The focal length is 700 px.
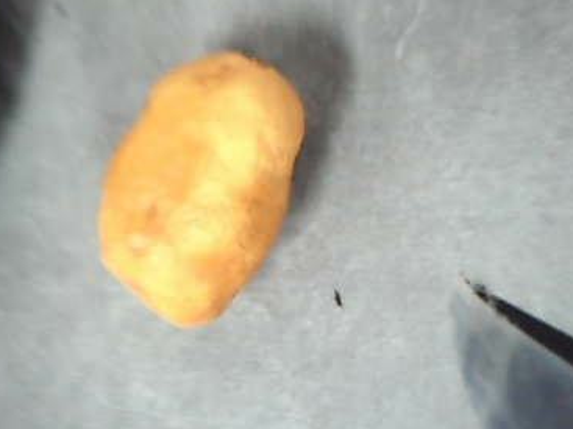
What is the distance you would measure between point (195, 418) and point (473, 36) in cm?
17.7

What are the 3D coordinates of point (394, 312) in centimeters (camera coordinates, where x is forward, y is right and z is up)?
(25.0, 3.7, -3.3)

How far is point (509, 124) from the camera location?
0.230 metres

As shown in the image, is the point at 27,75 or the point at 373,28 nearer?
the point at 373,28

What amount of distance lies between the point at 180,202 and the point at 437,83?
0.309ft

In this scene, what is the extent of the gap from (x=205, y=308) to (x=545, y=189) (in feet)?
0.367

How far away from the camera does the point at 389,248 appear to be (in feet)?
0.816

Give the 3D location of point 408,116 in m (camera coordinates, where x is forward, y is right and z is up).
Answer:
(0.241, 0.041, 0.033)

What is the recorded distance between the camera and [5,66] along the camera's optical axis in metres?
0.305

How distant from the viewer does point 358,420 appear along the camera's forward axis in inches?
10.21

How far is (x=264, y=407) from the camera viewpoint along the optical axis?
27.3 cm

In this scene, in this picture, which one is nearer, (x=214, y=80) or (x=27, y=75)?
(x=214, y=80)

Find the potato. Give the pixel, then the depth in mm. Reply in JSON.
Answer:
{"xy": [200, 186], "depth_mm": 214}

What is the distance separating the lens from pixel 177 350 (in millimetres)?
285

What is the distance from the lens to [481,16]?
229 mm

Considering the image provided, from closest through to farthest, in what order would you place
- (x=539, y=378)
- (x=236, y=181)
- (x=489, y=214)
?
(x=539, y=378) < (x=236, y=181) < (x=489, y=214)

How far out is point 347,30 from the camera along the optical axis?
0.246m

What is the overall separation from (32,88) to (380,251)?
6.61 inches
